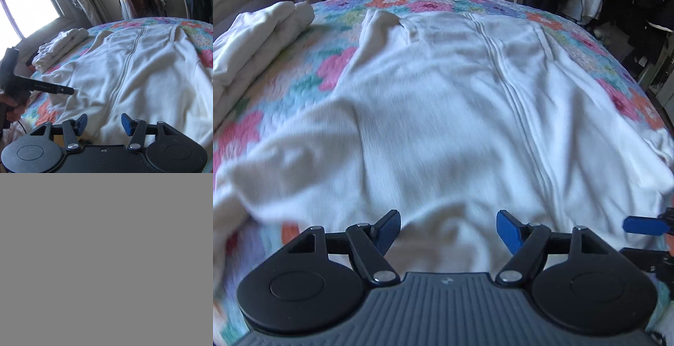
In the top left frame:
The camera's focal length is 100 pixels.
Tell me the distance from the viewpoint to the point at (23,51). I need it in centimetres. Format: JSON
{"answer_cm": 88.1}

So is the point at (124,108) further from the camera than 40 cm, would you say? Format: JSON
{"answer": false}

What's the depth to the point at (41,73), in centimetres? Format: JSON
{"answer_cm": 58.9}

Depth check: which is nearer the camera, the point at (174,55) or the point at (87,47)? Format: JSON
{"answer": "point at (174,55)"}

